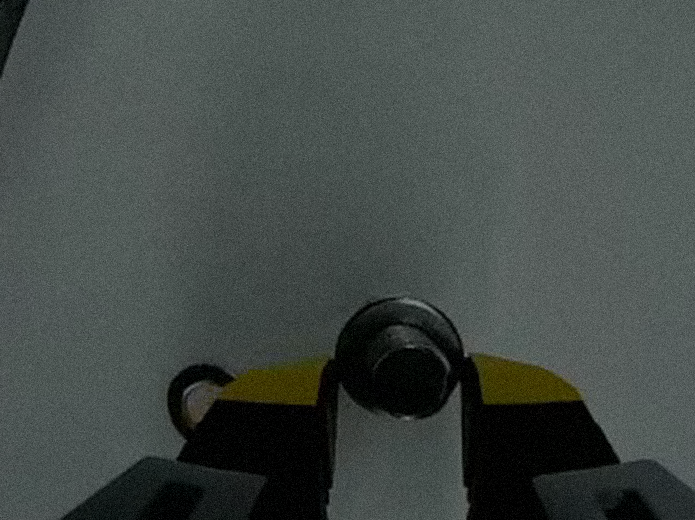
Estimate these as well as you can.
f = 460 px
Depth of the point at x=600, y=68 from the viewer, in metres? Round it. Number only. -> 0.17
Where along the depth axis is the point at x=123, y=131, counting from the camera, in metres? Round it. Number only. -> 0.17
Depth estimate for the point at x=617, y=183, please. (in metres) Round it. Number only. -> 0.17
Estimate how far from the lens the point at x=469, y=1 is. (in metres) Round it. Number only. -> 0.17
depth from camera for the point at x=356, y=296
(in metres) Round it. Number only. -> 0.17
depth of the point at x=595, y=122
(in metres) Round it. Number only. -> 0.17
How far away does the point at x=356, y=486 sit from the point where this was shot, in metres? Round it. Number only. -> 0.16
